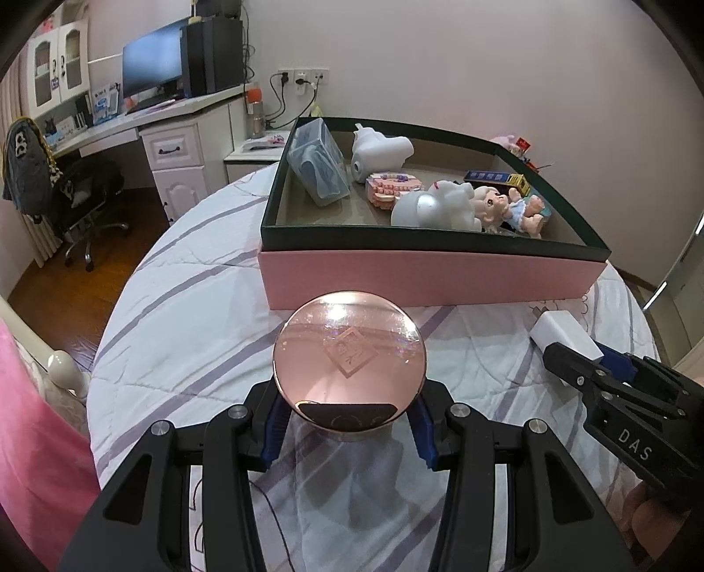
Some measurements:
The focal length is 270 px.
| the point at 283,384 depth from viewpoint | 72 millimeters |
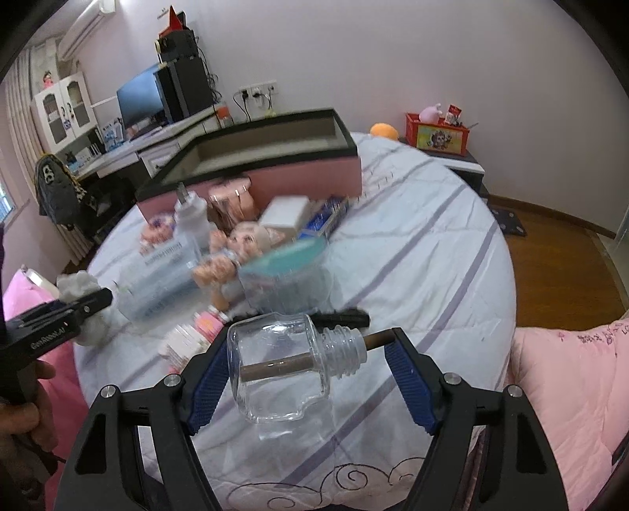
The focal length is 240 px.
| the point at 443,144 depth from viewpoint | 1006 millimeters |
